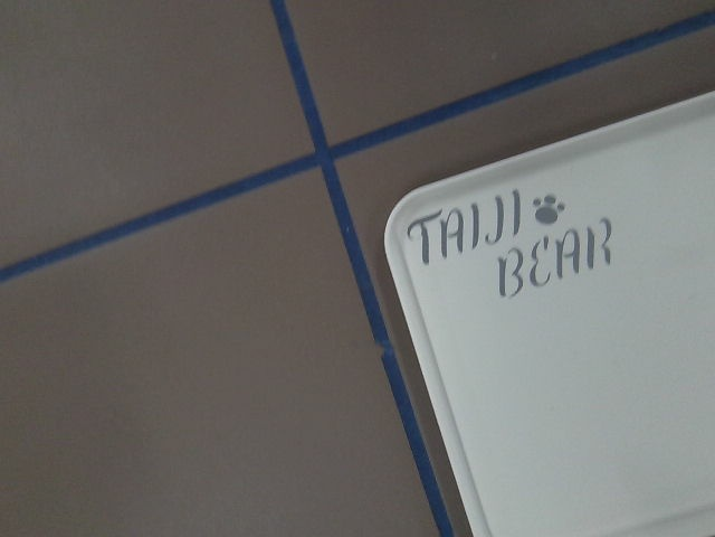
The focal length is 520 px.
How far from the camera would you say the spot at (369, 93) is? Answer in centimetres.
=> about 35.9cm
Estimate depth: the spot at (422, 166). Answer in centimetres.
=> about 35.7cm
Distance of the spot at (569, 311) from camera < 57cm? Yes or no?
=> yes
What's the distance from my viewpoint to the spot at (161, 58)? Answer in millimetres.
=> about 372mm
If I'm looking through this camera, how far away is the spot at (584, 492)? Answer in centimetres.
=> about 34.9cm
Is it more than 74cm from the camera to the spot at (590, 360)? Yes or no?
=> no
